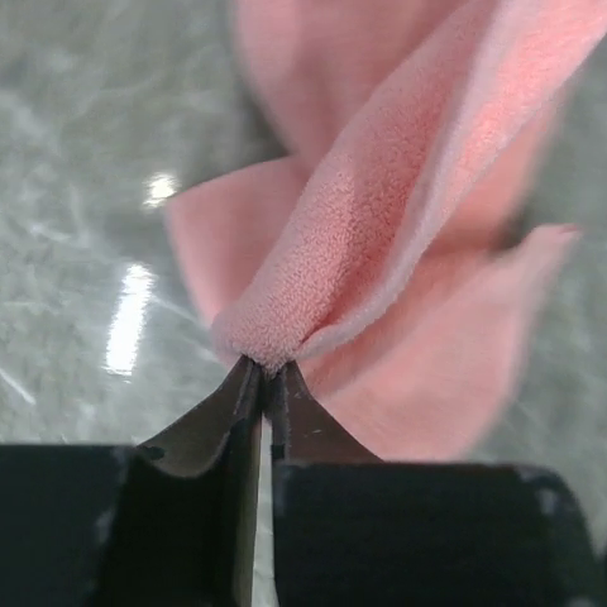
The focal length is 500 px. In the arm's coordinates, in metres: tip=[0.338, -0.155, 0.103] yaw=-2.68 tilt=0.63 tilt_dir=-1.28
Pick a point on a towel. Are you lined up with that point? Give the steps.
Towel: at (350, 256)
Going straight down, the gripper lands at: (256, 292)
Error right in the picture ≈ 0.021 m
Error up in the picture ≈ 0.035 m
Picture right, in the arm's axes = (cos(yaw), sin(yaw)) = (cos(-2.68), sin(-2.68)) = (-0.895, -0.445)
Picture up, in the arm's axes = (-sin(yaw), cos(yaw)) = (0.445, -0.895)
Move = error right * picture right + error up * picture up = 0.021 * (-0.895, -0.445) + 0.035 * (0.445, -0.895) = (-0.003, -0.041) m
Target = tip + move = (0.338, -0.155) + (-0.003, -0.041) = (0.335, -0.196) m
Distance to move = sqrt((-0.003)^2 + (-0.041)^2) = 0.041 m
Lined up (within 0.02 m)? 0.041 >= 0.02, so no
